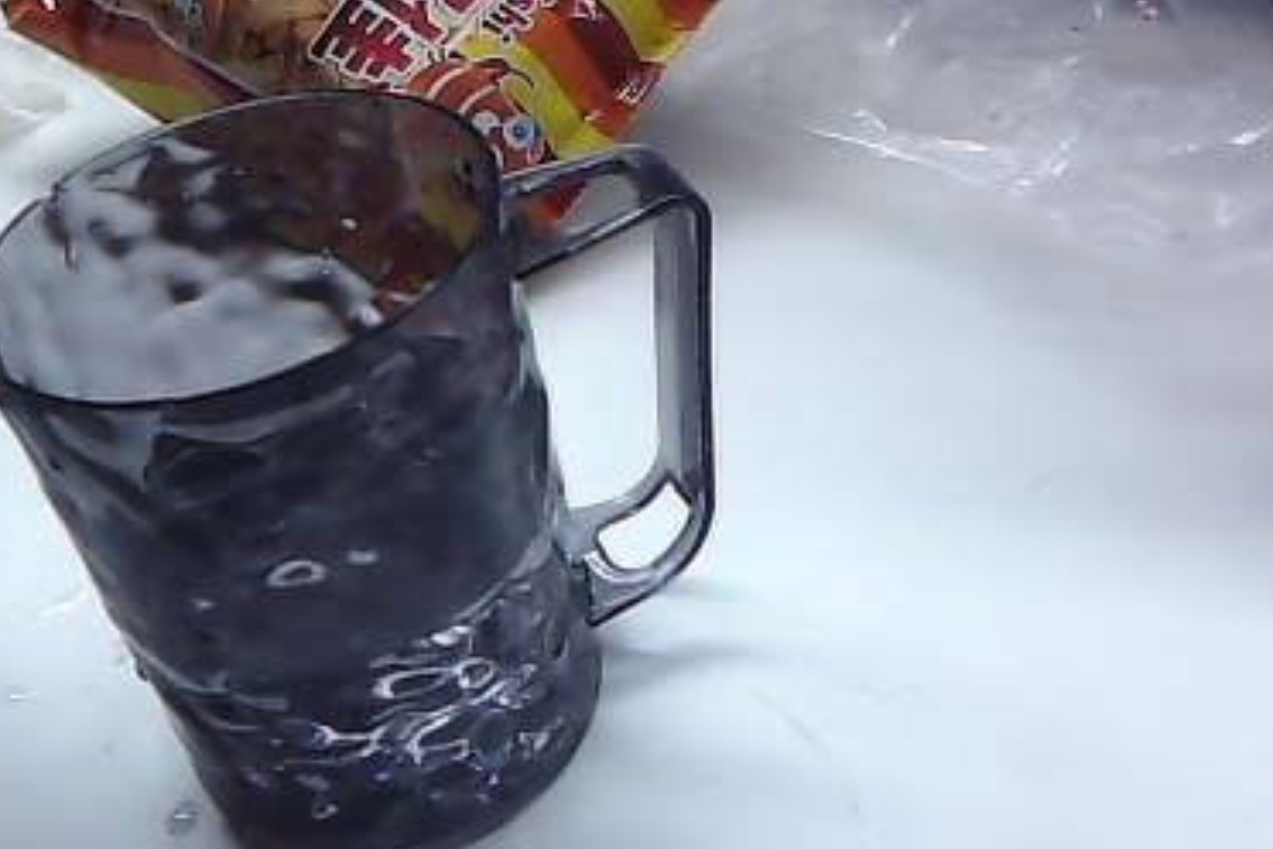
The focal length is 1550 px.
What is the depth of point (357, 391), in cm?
18.8
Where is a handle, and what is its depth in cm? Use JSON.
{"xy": [662, 203], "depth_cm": 22.1}
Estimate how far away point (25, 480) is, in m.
0.34
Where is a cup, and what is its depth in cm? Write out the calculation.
Pixel: (251, 333)
Opposite edges: (243, 104), (581, 738)
Span in the image = sqrt((581 - 243)^2 + (738 - 104)^2) = 718 px
Real span ≈ 11.4 cm
Depth = focal length * real span / span in the image = 1550 * 11.4 / 718 = 24.6 cm
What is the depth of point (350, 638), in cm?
21.1
